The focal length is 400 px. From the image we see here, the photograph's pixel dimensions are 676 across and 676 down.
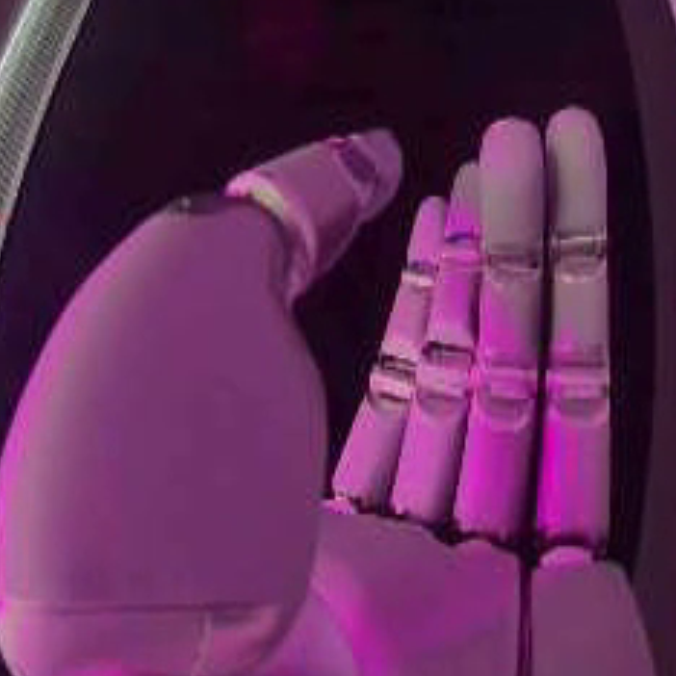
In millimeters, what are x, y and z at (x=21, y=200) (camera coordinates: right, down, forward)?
(-990, -320, 933)

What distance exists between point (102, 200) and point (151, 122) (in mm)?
197

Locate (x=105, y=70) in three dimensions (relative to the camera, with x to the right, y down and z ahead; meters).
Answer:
(-0.709, -0.641, 0.933)

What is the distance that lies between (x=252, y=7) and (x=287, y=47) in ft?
0.612

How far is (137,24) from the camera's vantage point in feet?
3.070

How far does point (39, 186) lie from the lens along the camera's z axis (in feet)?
3.000

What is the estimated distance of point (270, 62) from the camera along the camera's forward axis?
2.447 feet

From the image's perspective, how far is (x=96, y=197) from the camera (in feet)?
2.696

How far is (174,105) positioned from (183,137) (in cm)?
9.9

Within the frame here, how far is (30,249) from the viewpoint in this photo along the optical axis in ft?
2.848

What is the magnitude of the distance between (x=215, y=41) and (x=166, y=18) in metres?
0.262

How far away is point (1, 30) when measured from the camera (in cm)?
81.3

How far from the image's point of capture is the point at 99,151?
0.856 metres

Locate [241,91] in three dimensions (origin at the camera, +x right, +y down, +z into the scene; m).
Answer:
(-0.208, -0.427, 0.754)

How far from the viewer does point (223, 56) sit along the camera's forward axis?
2.598ft

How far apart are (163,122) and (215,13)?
29.0 cm

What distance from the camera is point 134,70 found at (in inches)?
34.84
